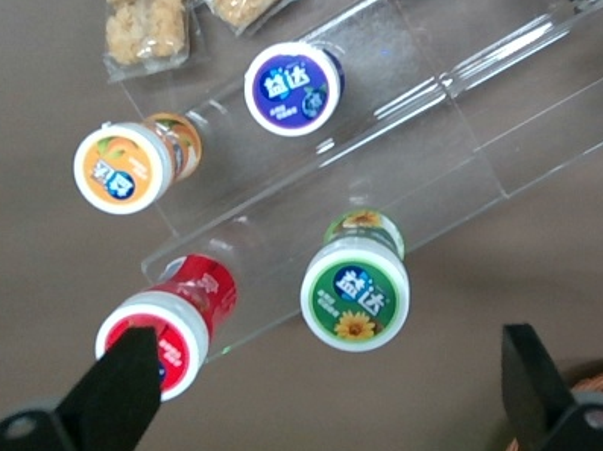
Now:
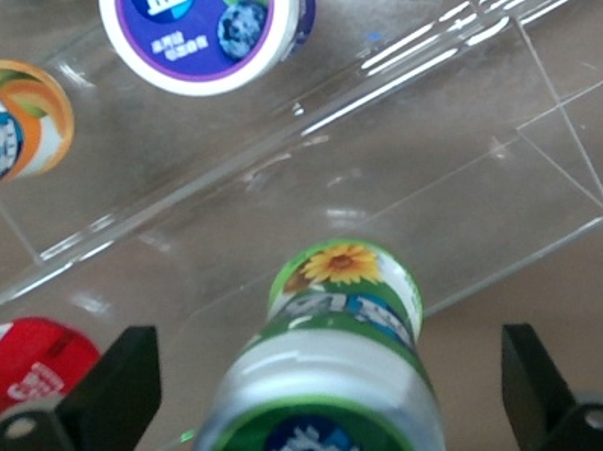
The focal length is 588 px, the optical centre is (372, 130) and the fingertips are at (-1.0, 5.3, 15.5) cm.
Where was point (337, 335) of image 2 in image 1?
[363, 238]
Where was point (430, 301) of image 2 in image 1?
[409, 244]
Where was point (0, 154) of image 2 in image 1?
[177, 166]
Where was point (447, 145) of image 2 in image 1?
[417, 161]
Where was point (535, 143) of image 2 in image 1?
[464, 157]
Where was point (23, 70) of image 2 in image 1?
[175, 119]
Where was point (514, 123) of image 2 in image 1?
[451, 148]
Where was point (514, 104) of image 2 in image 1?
[450, 139]
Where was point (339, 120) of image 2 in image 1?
[362, 148]
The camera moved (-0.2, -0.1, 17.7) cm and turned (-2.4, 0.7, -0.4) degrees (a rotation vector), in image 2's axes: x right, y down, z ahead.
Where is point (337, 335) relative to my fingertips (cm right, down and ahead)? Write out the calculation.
In image 1: (363, 238)
Lens distortion: small
With the camera's turn undone = (363, 238) rotated by (2.4, -0.7, 0.4) degrees = (355, 213)
Disparity in y = 213 - 335 = -122 px
Pixels from centre = 213 - 130 = 83 px
Depth = (focal length * move down - pixels from centre * move ahead) / disparity = (588 * (-0.1) - 83 * 17.7) / (-122) = (-58.8 - 1469.1) / (-122) = -1527.9 / (-122) = 12.5 cm
Right of the camera = (x - centre x) * depth / focal length = (337 - 372) * 12.5 / 588 = -0.7 cm
Down from the camera = (y - centre y) * depth / focal length = (335 - 130) * 12.5 / 588 = 4.4 cm
From the fingertips = (right, down, depth) - fingertips = (-0.7, 4.4, 12.5) - (-1.0, 5.3, 15.5) = (0.3, -0.9, -3.0) cm
Between the fingers? maybe
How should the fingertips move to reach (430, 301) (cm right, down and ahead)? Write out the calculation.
In image 1: (409, 244)
Lens distortion: small
With the camera's turn undone = (409, 244) rotated by (2.4, -0.7, 0.4) degrees = (401, 219)
Disparity in y = 219 - 301 = -82 px
Pixels from centre = 219 - 130 = 89 px
Depth = (focal length * move down - pixels from centre * move ahead) / disparity = (588 * (-0.1) - 89 * 17.7) / (-82) = (-58.8 - 1575.3) / (-82) = -1634.1 / (-82) = 19.9 cm
Right of the camera = (x - centre x) * depth / focal length = (430 - 372) * 19.9 / 588 = 2.0 cm
Down from the camera = (y - centre y) * depth / focal length = (301 - 130) * 19.9 / 588 = 5.8 cm
From the fingertips = (right, down, depth) - fingertips = (2.0, 5.8, 19.9) - (-1.0, 5.3, 15.5) = (3.0, 0.5, 4.4) cm
Between the fingers? no
